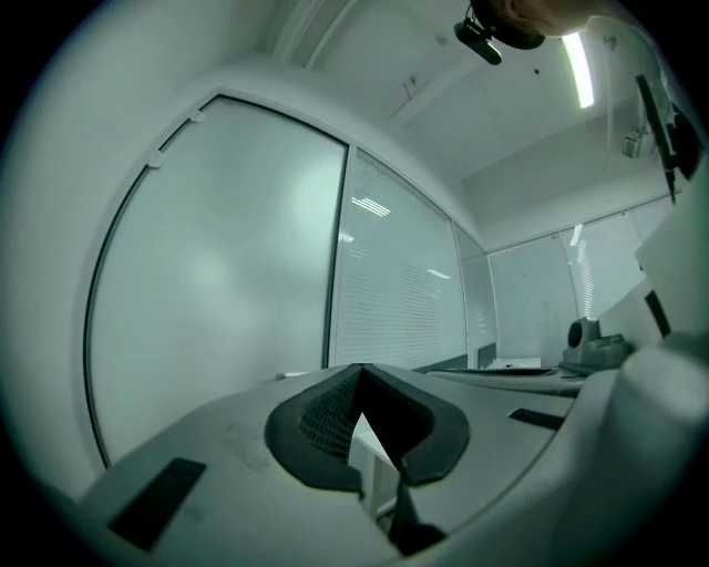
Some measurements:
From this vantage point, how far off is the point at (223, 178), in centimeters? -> Around 49.6cm.
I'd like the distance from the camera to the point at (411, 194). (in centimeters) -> The depth is 122.9cm.
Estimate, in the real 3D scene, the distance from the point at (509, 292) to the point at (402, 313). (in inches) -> Just about 88.1in.
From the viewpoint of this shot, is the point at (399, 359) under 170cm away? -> yes
